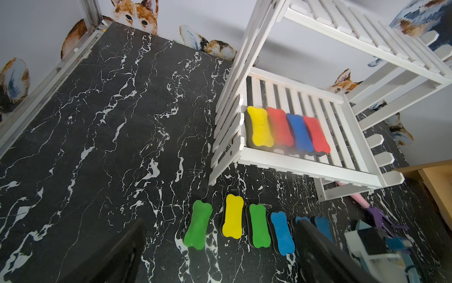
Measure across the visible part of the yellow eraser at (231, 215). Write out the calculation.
Actual size: about 3.5 cm
Opposite edges: (224, 215), (241, 217)
Apparent size = sqrt((241 - 224)^2 + (217 - 215)^2) = 17 px
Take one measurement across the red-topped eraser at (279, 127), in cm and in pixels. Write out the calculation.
Actual size: about 6.6 cm
Opposite edges: (274, 108), (285, 145)
Apparent size = sqrt((285 - 274)^2 + (145 - 108)^2) = 39 px
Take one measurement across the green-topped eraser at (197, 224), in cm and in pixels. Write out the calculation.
Actual size: about 3.1 cm
Opposite edges: (190, 222), (207, 227)
Apparent size = sqrt((207 - 190)^2 + (227 - 222)^2) = 18 px
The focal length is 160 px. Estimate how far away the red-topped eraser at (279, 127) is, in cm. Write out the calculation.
Depth = focal length * actual size / apparent size = 160 * 6.6 / 39 = 27.1 cm
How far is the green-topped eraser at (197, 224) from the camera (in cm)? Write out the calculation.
Depth = focal length * actual size / apparent size = 160 * 3.1 / 18 = 27.6 cm
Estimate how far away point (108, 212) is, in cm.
26.9
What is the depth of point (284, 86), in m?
0.353
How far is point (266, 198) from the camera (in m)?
0.361
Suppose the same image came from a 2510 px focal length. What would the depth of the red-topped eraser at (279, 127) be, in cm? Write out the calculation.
Depth = focal length * actual size / apparent size = 2510 * 6.6 / 39 = 424.8 cm
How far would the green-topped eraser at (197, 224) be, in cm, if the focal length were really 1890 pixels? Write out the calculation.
Depth = focal length * actual size / apparent size = 1890 * 3.1 / 18 = 325.5 cm
